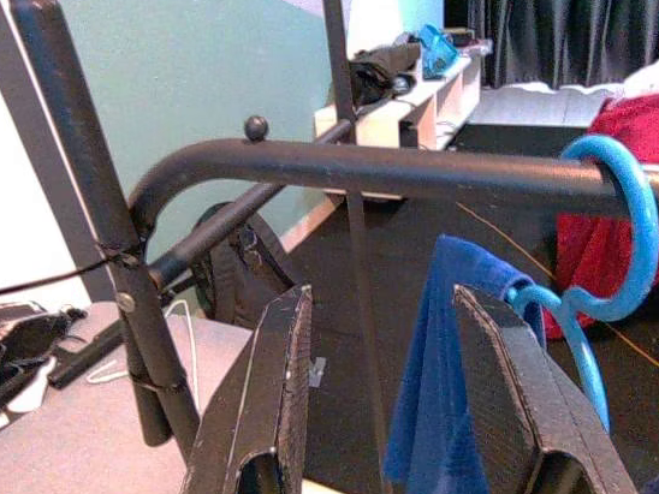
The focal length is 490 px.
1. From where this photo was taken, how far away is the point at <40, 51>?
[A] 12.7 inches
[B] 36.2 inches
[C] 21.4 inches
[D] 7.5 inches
[D] 7.5 inches
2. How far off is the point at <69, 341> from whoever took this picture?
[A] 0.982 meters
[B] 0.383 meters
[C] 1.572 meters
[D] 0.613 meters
[A] 0.982 meters
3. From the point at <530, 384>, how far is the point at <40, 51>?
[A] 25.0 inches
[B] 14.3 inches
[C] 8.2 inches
[C] 8.2 inches
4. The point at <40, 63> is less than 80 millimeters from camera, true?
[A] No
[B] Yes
[A] No
